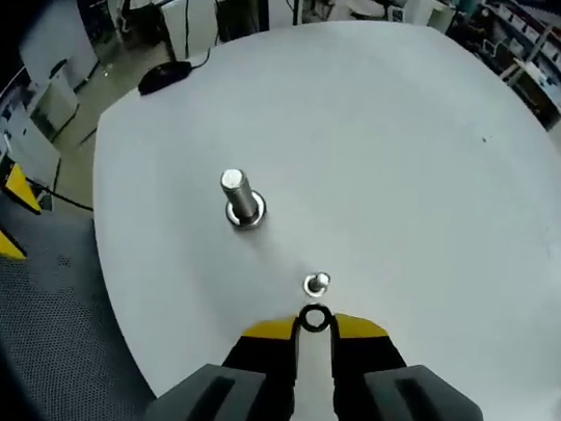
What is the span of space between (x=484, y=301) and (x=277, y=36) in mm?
594

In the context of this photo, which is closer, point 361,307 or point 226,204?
point 361,307

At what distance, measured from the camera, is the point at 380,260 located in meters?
0.19

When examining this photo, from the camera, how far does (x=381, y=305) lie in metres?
0.17

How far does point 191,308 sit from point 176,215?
96mm

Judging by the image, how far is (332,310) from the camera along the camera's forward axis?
172 millimetres

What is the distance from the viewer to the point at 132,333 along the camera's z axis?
0.17 metres

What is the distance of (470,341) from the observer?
0.14 m

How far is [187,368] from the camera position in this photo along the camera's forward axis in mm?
154

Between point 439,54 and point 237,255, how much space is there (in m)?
0.72

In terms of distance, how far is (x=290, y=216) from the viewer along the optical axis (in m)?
0.21

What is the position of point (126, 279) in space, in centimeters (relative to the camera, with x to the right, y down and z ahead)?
(-17.4, 7.2, 19.1)

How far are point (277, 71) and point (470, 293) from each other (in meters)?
0.41

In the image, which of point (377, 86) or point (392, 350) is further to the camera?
point (377, 86)

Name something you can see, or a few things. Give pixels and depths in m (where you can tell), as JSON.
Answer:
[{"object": "small dark washer", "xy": [315, 317]}, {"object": "thin threaded stud", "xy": [317, 283], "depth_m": 0.175}, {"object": "white table", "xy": [405, 147], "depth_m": 0.237}]

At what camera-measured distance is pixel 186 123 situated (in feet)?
0.89

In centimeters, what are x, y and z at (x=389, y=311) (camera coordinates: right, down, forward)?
(9.7, 9.2, 16.6)

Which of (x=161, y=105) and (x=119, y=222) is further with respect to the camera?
(x=161, y=105)
